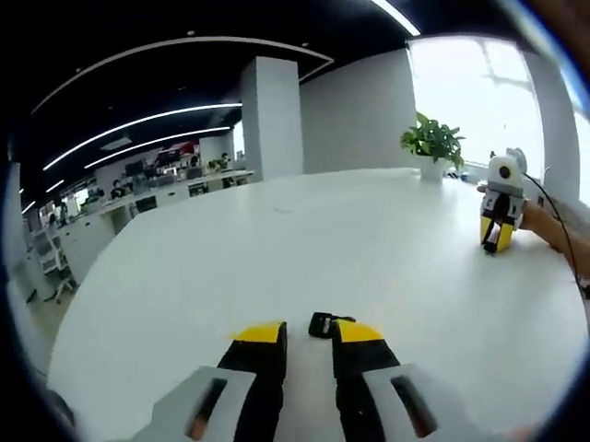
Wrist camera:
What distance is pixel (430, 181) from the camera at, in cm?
roughly 78 cm
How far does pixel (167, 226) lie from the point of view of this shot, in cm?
roughly 37 cm
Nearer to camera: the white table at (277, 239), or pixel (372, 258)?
pixel (372, 258)
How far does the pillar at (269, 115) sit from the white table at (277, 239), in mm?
roughly 2673 mm
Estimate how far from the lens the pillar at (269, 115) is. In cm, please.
roughly 233 cm
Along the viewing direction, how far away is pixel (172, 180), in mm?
roughly 2956 mm
